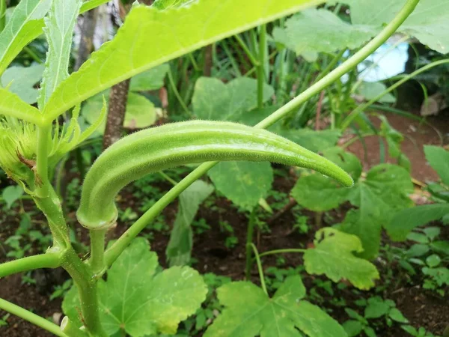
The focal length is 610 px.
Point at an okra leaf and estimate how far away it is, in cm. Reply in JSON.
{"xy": [377, 204], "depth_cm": 69.6}
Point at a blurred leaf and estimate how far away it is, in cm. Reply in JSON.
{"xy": [185, 222], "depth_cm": 71.1}
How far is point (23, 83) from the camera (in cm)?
60.5
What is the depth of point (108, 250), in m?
0.440
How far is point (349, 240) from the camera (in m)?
0.685
